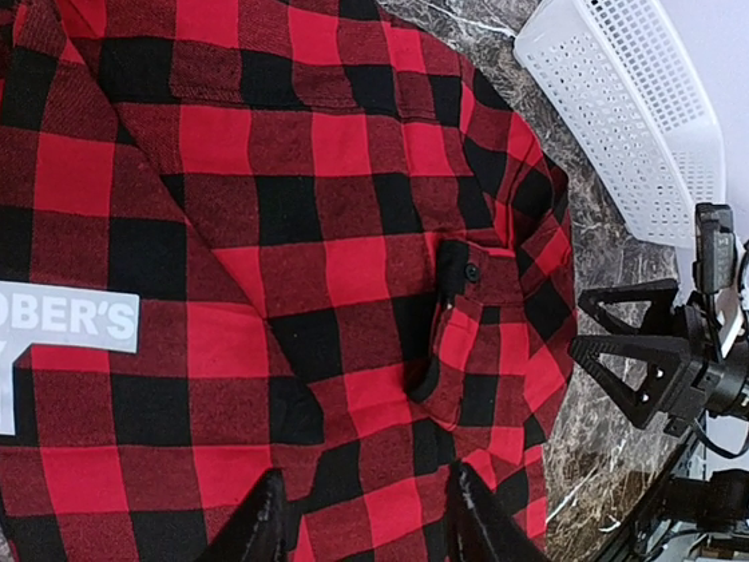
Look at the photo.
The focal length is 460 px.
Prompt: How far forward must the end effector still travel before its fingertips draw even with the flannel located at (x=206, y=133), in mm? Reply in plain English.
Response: 168 mm.

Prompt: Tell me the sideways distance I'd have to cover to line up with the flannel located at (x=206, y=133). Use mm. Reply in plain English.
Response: Best guess: 83 mm to the left.

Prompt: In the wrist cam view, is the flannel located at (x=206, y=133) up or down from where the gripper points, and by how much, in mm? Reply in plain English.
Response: 47 mm up.

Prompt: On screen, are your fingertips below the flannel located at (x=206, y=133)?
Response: Yes.

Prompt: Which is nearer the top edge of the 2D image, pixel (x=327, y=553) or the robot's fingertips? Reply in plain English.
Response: The robot's fingertips are nearer the top of the 2D image than pixel (x=327, y=553).

